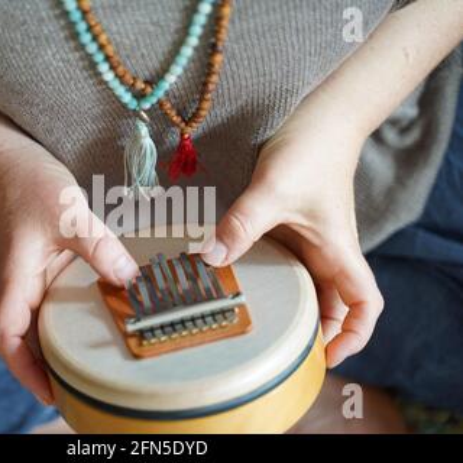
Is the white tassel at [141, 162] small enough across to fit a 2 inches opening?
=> yes
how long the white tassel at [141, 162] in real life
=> 2.3 inches
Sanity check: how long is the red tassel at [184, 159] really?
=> 1.5 inches
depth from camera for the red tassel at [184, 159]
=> 36.6 inches
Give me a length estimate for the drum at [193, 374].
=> 7.8 inches
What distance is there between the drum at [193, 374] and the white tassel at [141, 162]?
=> 7.2 inches
